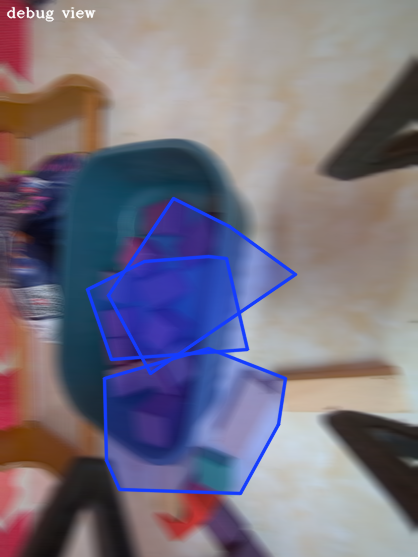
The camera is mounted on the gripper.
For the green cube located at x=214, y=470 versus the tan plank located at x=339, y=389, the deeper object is the green cube.
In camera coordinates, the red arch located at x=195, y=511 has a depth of 20.4 cm.
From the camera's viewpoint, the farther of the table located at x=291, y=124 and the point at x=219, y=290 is the table located at x=291, y=124.
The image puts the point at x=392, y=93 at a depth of 7.1 cm.
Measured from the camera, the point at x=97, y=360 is 26.4 cm away.
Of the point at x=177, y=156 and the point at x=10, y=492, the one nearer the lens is the point at x=177, y=156.
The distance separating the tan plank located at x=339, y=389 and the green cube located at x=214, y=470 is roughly 13.9 cm.
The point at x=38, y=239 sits 25.0 cm from the camera.
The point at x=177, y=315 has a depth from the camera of 23.7 cm.
